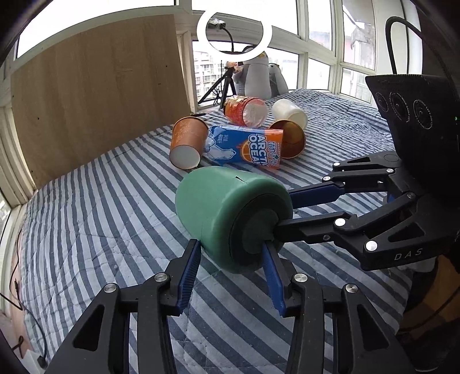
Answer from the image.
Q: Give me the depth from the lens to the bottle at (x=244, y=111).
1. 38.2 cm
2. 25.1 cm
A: 1
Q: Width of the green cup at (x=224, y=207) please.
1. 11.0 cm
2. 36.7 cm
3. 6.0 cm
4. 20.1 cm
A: 3
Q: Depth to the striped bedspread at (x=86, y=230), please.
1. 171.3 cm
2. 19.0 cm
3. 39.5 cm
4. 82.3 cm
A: 2
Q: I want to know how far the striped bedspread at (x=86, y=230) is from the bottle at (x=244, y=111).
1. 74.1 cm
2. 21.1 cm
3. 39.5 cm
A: 3
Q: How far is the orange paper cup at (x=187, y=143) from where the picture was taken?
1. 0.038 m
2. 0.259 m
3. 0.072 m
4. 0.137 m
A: 2
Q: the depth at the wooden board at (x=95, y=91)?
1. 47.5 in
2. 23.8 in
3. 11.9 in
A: 3
